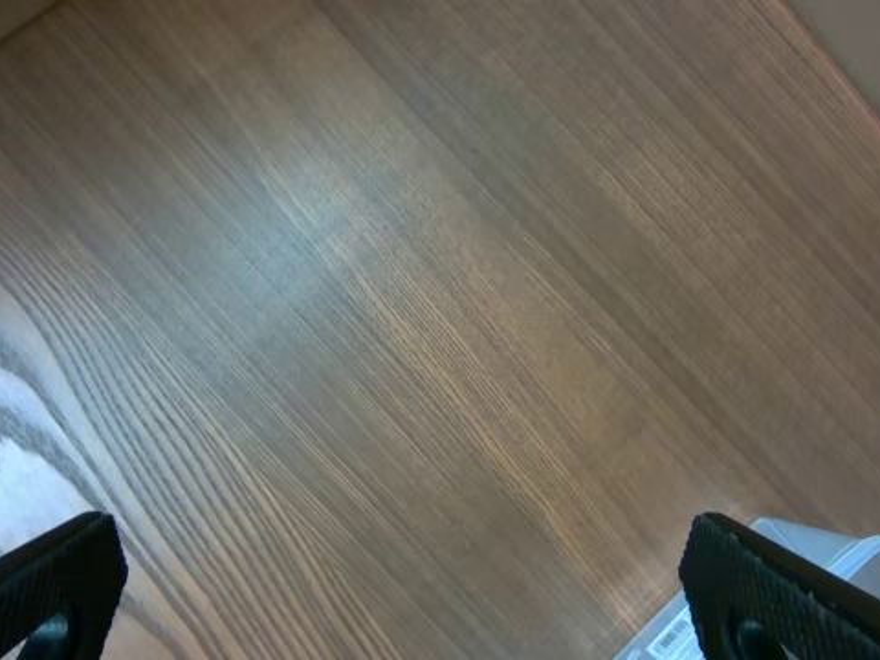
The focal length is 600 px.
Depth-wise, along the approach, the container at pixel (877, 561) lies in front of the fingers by 15 cm.
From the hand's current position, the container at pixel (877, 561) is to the right.
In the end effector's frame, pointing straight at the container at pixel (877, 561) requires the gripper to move down.
